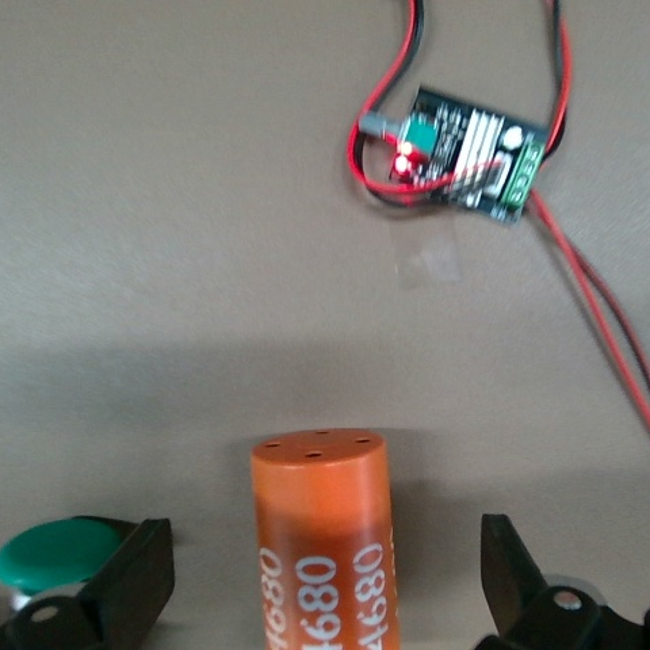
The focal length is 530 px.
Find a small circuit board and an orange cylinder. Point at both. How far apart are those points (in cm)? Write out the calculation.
Small circuit board: at (492, 149), depth ≈ 18.0 cm
Orange cylinder: at (321, 481), depth ≈ 14.9 cm
Gap across the image ≈ 11.9 cm
Depth gap = 18.0 - 14.9 = 3.1 cm
Distance = √(gap across the image² + depth gap²) = √(11.9² + 3.1²) = 12.3 cm
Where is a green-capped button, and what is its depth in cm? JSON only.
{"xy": [56, 554], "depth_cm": 17.9}
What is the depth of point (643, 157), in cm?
18.8
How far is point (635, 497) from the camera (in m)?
0.19
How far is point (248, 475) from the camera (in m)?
0.20
